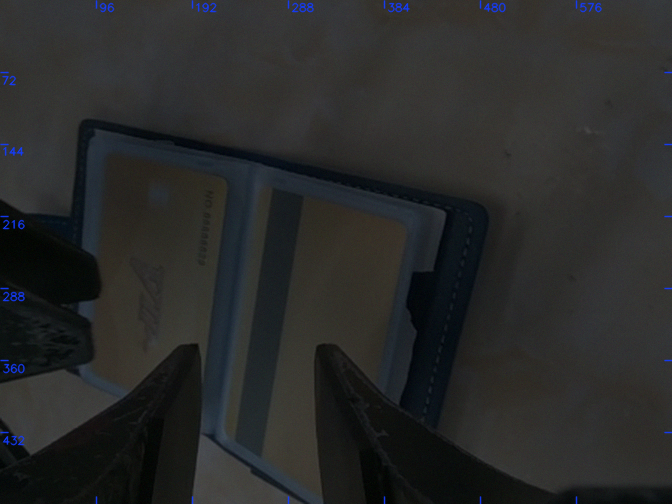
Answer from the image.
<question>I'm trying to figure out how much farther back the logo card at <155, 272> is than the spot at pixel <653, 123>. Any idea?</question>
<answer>~2.3in.</answer>
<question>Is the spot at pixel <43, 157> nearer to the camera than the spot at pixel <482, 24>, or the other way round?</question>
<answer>The spot at pixel <482, 24>.</answer>
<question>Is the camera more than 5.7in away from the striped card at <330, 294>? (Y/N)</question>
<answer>Y.</answer>
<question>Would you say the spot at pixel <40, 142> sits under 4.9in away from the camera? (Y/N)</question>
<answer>N.</answer>
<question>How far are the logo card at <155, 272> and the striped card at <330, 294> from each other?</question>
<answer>~2.7in.</answer>
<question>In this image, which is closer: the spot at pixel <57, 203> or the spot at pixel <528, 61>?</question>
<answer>The spot at pixel <528, 61>.</answer>
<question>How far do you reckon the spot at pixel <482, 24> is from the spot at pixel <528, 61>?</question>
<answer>~0.6in.</answer>
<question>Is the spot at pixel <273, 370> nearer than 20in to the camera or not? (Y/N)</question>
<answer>Y.</answer>
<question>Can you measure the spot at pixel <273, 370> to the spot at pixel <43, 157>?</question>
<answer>~5.4in.</answer>
